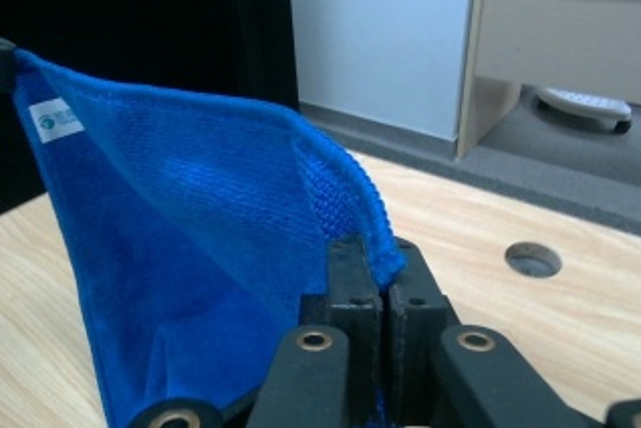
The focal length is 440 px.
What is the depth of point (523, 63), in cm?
136.7
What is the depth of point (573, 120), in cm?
180.6
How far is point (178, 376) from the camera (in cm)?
29.9
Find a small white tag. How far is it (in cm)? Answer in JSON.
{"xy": [55, 122], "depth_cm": 23.5}
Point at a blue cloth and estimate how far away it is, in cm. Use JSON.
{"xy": [206, 192], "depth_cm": 16.7}
